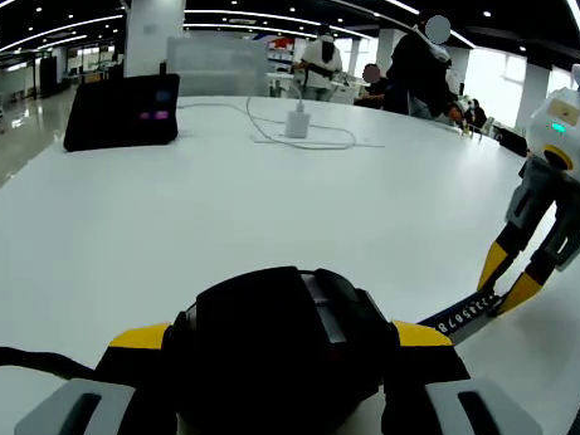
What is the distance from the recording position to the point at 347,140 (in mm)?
587

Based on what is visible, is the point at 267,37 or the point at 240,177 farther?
the point at 267,37

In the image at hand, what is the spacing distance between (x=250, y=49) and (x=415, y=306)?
3.816 feet

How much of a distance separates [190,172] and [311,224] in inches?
7.14

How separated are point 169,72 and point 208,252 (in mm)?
980

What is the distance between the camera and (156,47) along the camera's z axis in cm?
335.5

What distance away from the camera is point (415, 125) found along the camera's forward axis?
1054 mm

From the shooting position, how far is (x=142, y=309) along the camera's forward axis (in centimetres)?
15.3

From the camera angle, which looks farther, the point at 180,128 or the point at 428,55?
the point at 428,55

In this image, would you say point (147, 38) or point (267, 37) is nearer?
point (147, 38)

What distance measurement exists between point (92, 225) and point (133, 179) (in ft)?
0.354

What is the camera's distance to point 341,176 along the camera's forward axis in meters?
0.391

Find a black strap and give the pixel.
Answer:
(6, 360)

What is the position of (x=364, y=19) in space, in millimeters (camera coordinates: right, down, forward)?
(1780, -4638, 4811)

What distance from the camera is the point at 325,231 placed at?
0.860ft

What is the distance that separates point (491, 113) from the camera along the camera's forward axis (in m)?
4.212

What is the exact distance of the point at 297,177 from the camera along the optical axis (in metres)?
0.363

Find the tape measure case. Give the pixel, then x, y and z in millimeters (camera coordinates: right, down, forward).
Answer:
(276,365), at (-4, 42, 67)

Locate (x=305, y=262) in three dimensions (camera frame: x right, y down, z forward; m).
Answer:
(0.013, 0.038, 0.222)
